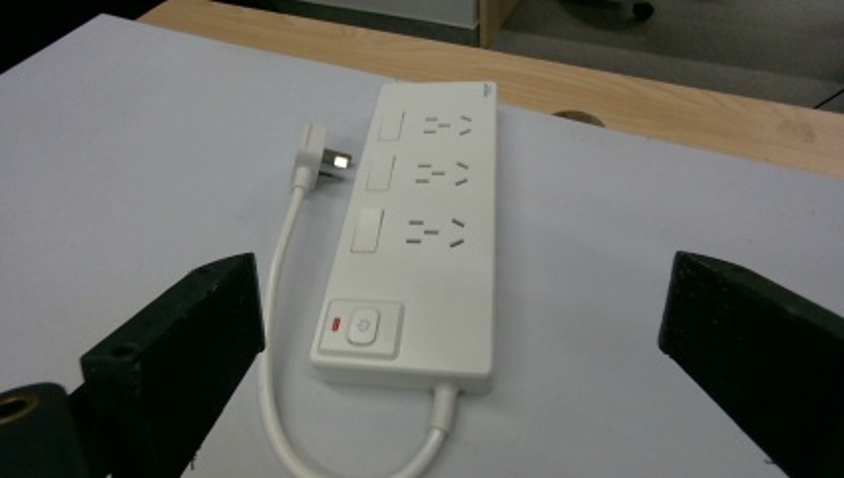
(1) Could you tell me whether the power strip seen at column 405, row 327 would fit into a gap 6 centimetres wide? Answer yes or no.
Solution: no
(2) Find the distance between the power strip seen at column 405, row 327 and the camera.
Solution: ~205 millimetres
